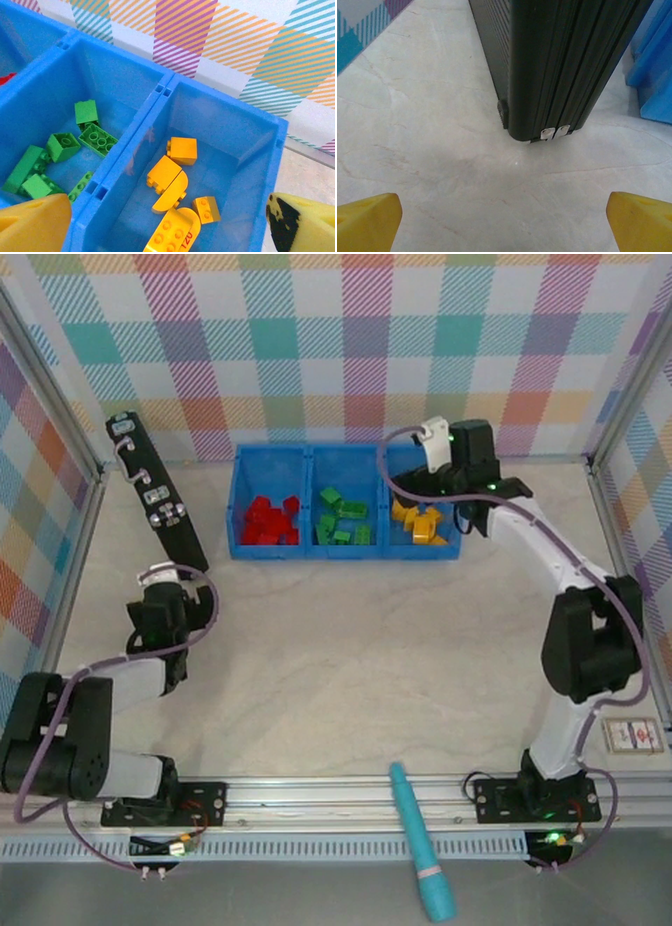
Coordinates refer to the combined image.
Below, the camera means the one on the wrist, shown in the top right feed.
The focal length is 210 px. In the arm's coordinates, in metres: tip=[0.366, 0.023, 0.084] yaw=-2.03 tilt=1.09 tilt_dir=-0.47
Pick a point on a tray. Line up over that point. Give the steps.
Tray: pixel (655, 67)
Going straight down, the gripper lands at: (501, 231)
Gap right in the picture ≈ 0.134 m
Gap up in the picture ≈ 0.119 m
Picture right, in the arm's axes = (cos(yaw), sin(yaw)) = (cos(-2.03), sin(-2.03)) = (-0.443, -0.896)
Picture up, in the arm's axes = (-sin(yaw), cos(yaw)) = (0.896, -0.443)
Move = gap right × picture right + gap up × picture up = 0.134 × (-0.443, -0.896) + 0.119 × (0.896, -0.443) = (0.047, -0.173) m
Goal = tip + move = (0.366, 0.023) + (0.047, -0.173) = (0.413, -0.150) m
Distance to move = √(0.047² + (-0.173)²) = 0.179 m
Lined up already (within 0.02 m)? 0.179 ≥ 0.02, so no
